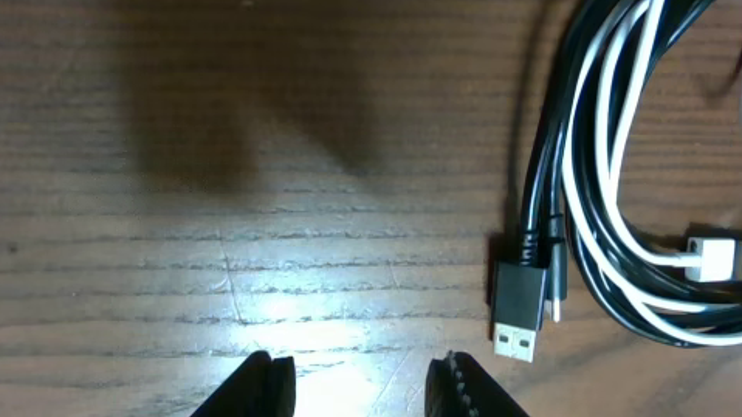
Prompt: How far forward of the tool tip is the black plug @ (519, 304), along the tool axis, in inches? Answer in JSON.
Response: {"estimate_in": 1.9}

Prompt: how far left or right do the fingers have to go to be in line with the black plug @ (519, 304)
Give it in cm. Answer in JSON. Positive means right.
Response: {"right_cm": 4.7}

